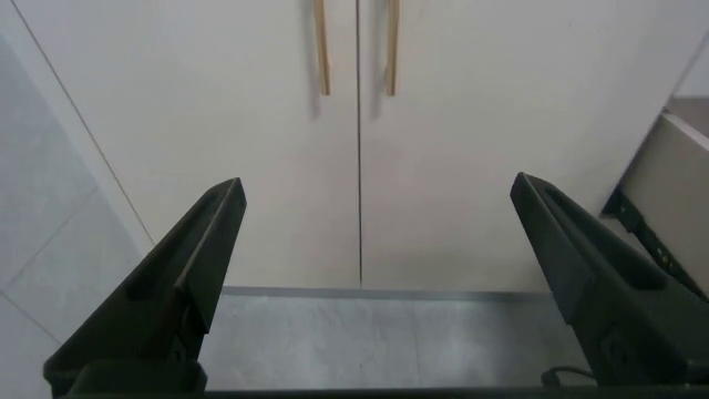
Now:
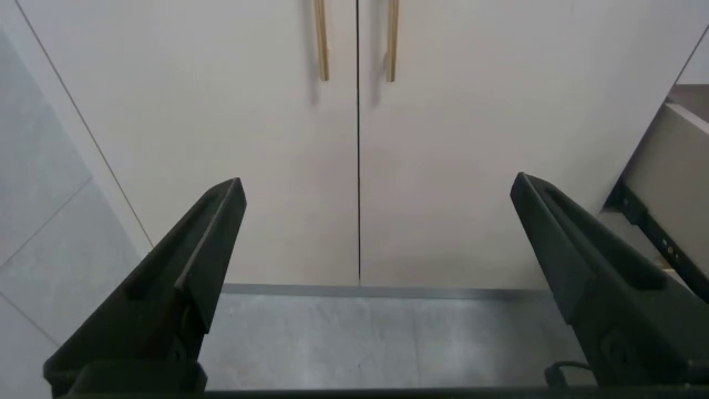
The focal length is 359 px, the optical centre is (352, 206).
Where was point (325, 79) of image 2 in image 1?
[326, 92]
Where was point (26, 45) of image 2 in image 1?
[32, 60]
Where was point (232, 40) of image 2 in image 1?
[234, 54]
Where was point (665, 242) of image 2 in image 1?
[660, 251]
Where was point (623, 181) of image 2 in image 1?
[620, 188]
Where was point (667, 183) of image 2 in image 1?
[663, 192]
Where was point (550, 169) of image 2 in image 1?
[548, 176]
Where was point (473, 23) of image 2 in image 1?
[472, 37]
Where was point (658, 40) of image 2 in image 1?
[655, 53]
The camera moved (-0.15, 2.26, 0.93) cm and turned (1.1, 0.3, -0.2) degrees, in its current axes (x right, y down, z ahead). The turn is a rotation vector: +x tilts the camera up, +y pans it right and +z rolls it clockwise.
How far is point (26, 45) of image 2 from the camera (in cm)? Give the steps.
In image 1: (32, 60)
Lens distortion: too large to triangulate
Depth by eye ≈ 43.3 cm
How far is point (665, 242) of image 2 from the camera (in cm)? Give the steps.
In image 1: (660, 251)
Lens distortion: too large to triangulate
Depth by eye ≈ 47.3 cm
